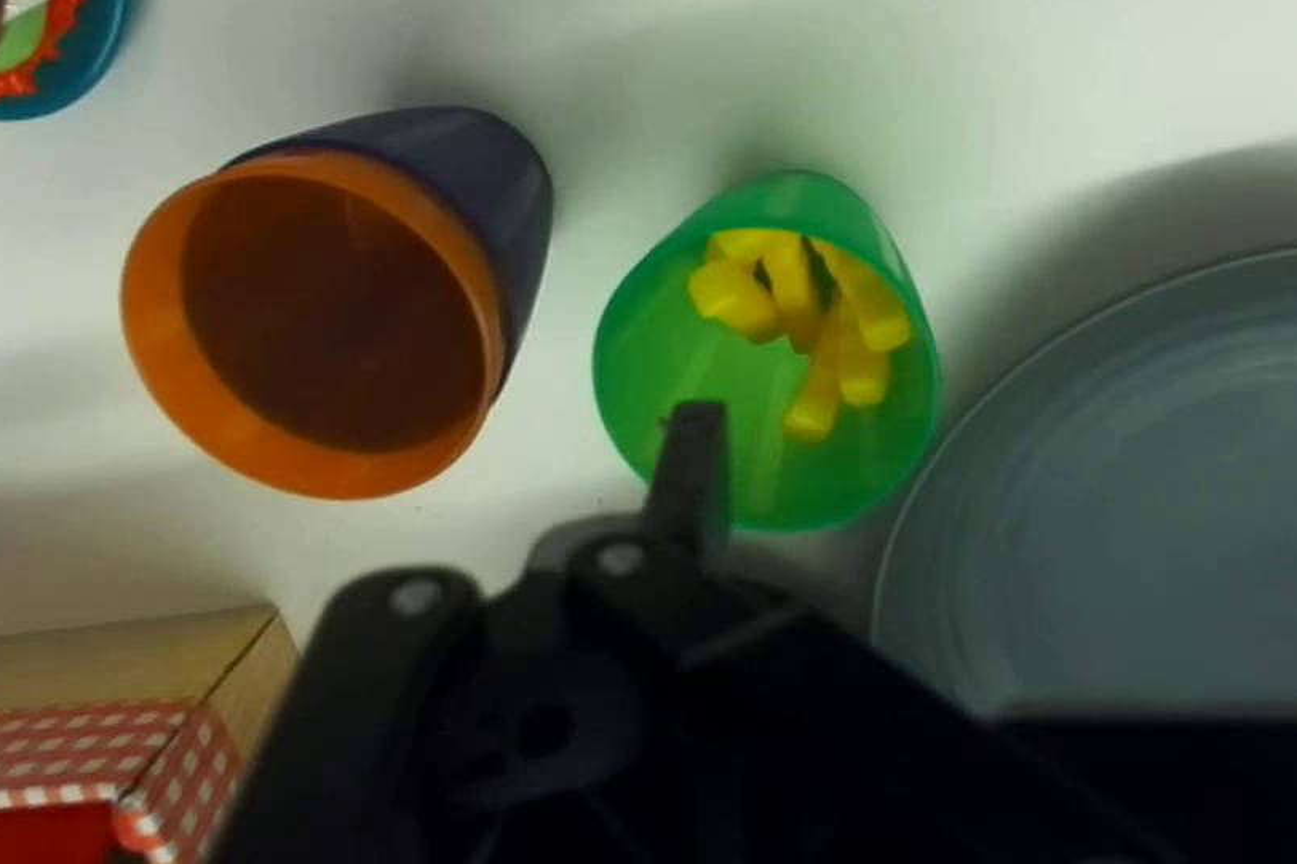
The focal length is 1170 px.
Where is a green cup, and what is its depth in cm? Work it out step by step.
Position in the image: (649, 360)
Edge pixels: (680, 225), (860, 516)
Size in pixels = sqrt((860 - 680)^2 + (516 - 225)^2) = 342 px
Physical size: about 8.1 cm
Distance from the camera = focal length * physical size / size in pixels = 1170 * 8.1 / 342 = 27.7 cm
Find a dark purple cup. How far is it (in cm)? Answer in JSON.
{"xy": [486, 168], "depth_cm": 27.6}
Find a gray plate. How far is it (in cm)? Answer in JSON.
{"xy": [1208, 433], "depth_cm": 33.8}
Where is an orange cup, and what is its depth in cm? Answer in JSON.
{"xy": [162, 305], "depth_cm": 25.0}
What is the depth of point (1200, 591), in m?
0.36
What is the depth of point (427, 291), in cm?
31.6
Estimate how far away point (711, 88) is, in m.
0.31
